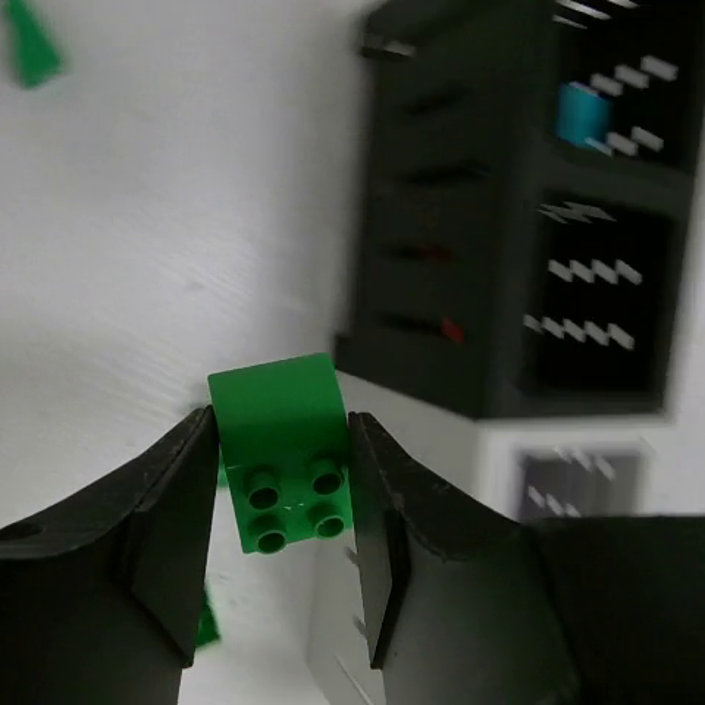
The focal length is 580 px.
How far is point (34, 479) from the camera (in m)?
0.276
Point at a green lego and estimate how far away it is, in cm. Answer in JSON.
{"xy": [281, 456], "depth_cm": 14.1}
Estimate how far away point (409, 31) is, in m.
0.254
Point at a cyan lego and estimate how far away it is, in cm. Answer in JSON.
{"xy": [582, 115], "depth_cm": 24.6}
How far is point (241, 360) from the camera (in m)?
0.311
